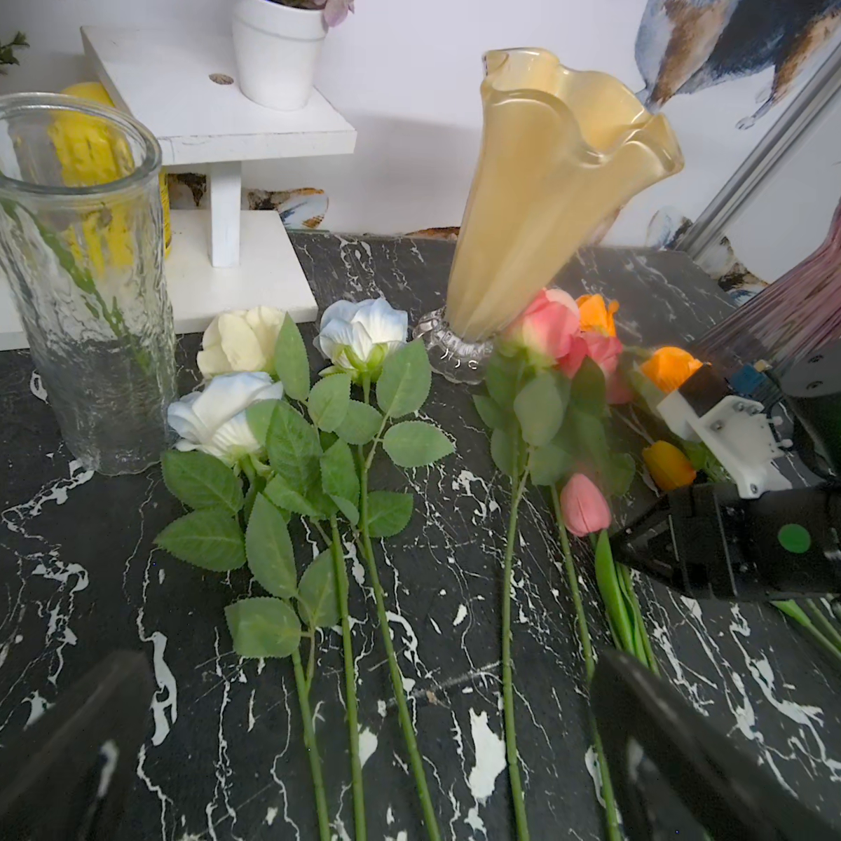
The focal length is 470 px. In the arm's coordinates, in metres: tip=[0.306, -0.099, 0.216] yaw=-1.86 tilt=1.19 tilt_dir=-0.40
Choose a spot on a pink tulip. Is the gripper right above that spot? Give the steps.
Pink tulip: at (587, 515)
Where the gripper would land: (273, 774)
Offset right in the picture ≈ 0.214 m
Offset up in the picture ≈ 0.150 m
Picture right, in the arm's axes = (cos(yaw), sin(yaw)) = (cos(-1.86), sin(-1.86)) = (-0.285, -0.958)
Picture up, in the arm's axes = (-sin(yaw), cos(yaw)) = (0.958, -0.285)
Move = offset right × picture right + offset up × picture up = 0.214 × (-0.285, -0.958) + 0.150 × (0.958, -0.285) = (0.083, -0.248) m
New position = tip + move = (0.306, -0.099) + (0.083, -0.248) = (0.389, -0.347) m
Length of the move = √(0.083² + (-0.248)²) = 0.262 m
Lined up (within 0.02 m)? 0.262 ≥ 0.02, so no
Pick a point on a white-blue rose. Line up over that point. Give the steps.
White-blue rose: at (363, 331)
Where the gripper would land: (273, 774)
Offset right in the picture ≈ 0.031 m
Offset up in the picture ≈ 0.268 m
Picture right, in the arm's axes = (cos(yaw), sin(yaw)) = (cos(-1.86), sin(-1.86)) = (-0.285, -0.958)
Picture up, in the arm's axes = (-sin(yaw), cos(yaw)) = (0.958, -0.285)
Move = offset right × picture right + offset up × picture up = 0.031 × (-0.285, -0.958) + 0.268 × (0.958, -0.285) = (0.248, -0.106) m
New position = tip + move = (0.306, -0.099) + (0.248, -0.106) = (0.554, -0.205) m
Length of the move = √(0.248² + (-0.106)²) = 0.270 m
Lined up to begin with (within 0.02 m)? 0.270 ≥ 0.02, so no
